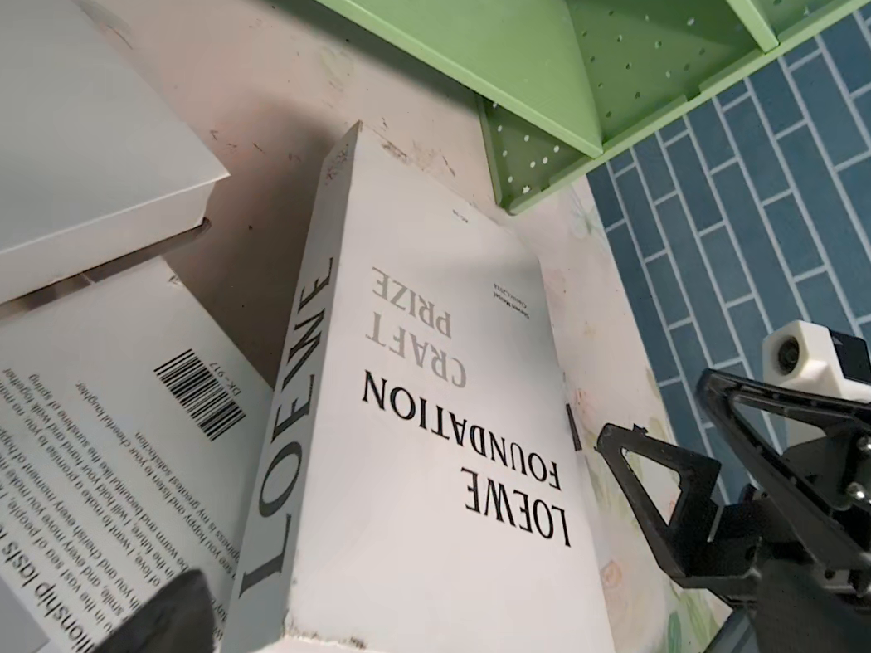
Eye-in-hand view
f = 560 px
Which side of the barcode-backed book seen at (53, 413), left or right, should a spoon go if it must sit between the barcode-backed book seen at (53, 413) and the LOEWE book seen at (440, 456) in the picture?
Right.

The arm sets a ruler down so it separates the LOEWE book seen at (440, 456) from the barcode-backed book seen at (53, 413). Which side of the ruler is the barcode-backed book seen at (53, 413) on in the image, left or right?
Left.

